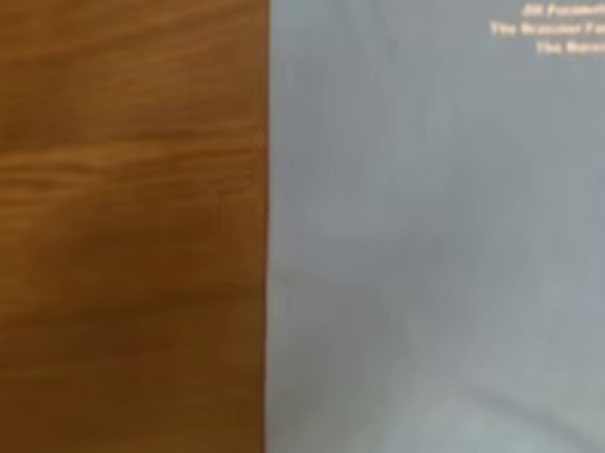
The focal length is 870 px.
How far do you reckon the surface at (105,145) is from the surface at (529,201)? Answer: Just about 0.193 metres.
Could you work out the distance between the surface at (251,11) and the surface at (403,97)? Answer: Close to 0.078 metres.
how far is the surface at (251,89) from the surface at (510,347) in real life Answer: I get 0.168 metres.
From where this photo was taken, how far away is the surface at (251,89)? Answer: The depth is 0.391 metres.
